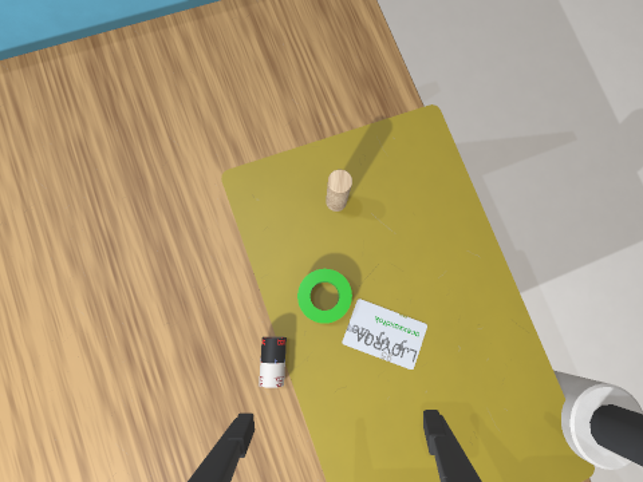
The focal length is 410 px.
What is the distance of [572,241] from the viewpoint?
1389mm

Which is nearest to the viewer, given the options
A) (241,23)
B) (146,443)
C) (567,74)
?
(146,443)

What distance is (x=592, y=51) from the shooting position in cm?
151.7

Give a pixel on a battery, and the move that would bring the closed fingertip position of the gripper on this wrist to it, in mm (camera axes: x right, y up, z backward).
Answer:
[272, 362], offset (-56, -59, -283)

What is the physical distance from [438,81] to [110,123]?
4.172ft

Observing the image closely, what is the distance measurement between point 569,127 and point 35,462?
1.704 meters

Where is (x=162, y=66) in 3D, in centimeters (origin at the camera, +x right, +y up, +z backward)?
(-19.0, 21.1, -51.8)

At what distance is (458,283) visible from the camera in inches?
18.78

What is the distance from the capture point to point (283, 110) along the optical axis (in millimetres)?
511

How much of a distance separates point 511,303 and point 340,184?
0.250 metres

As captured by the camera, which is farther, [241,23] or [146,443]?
[241,23]

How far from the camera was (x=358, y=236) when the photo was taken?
1.592 ft

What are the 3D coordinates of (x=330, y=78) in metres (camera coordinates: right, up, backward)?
(0.012, 0.203, -0.519)

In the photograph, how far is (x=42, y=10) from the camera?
530 mm

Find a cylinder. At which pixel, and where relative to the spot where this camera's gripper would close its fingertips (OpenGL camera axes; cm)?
[338,189], offset (1.1, 11.7, -26.1)

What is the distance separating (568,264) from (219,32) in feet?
4.409

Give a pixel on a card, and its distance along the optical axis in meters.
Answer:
(385, 334), 0.466 meters

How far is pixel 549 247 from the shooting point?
4.543ft

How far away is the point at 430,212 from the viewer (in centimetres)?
49.1
